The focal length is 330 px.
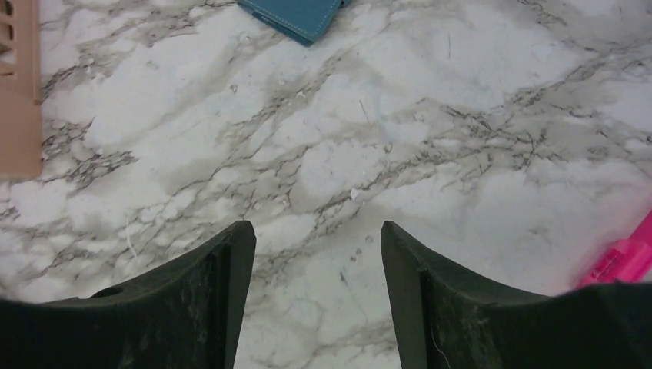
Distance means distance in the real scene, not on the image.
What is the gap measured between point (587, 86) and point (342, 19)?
7.58 inches

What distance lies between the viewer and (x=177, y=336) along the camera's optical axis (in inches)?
3.01

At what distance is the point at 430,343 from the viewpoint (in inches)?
3.11

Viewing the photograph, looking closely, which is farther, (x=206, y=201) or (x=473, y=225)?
(x=206, y=201)

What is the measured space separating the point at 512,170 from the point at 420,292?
20.0 centimetres

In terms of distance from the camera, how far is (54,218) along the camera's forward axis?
0.29m

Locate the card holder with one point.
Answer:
[297, 13]

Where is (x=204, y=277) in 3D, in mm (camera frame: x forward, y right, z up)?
(92, -34, -25)

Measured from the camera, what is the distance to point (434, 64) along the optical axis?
25.9 cm

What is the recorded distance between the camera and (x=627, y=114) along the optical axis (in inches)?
9.45

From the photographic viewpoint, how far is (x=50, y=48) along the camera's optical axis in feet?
0.99

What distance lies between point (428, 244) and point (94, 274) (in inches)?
10.95

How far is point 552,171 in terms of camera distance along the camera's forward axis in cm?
24.3

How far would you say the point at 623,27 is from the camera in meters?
0.24

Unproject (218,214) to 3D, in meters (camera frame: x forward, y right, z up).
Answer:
(0.272, -0.089, -0.023)

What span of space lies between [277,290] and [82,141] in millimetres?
217
